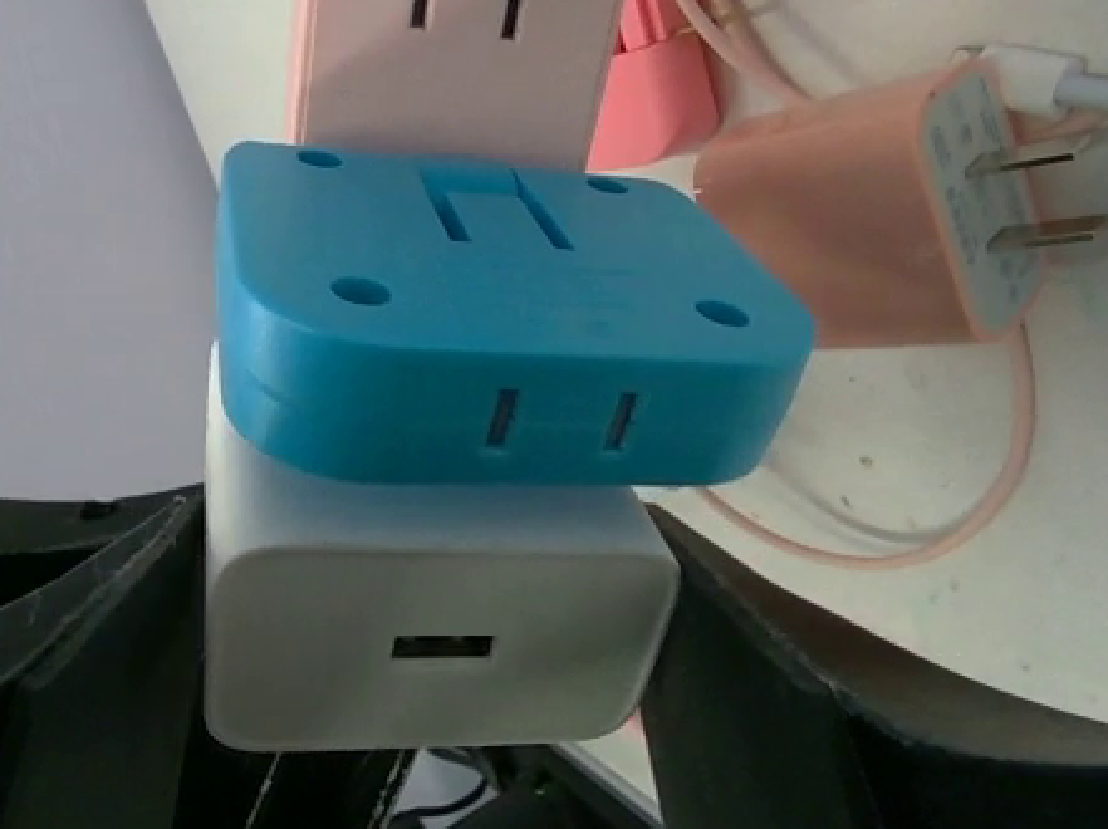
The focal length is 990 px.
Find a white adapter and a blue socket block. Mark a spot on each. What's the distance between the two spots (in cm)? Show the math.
White adapter: at (383, 619), depth ~ 10.7 cm
Blue socket block: at (438, 320), depth ~ 9.6 cm
Offset in the image plane ~ 3.2 cm
Depth offset = 10.7 - 9.6 = 1.1 cm
Distance = sqrt(offset in the image plane**2 + depth offset**2) = sqrt(3.2**2 + 1.1**2) = 3.4 cm
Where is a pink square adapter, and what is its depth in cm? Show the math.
Location: (878, 199)
Opposite edges: (840, 97), (903, 345)
Apparent size = sqrt((903 - 840)**2 + (345 - 97)**2) = 256 px
Actual size ~ 4.1 cm
Depth = focal length * actual size / apparent size = 990 * 4.1 / 256 = 15.9 cm
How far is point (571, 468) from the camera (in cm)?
10.3
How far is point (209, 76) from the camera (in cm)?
54.9
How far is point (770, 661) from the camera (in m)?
0.088
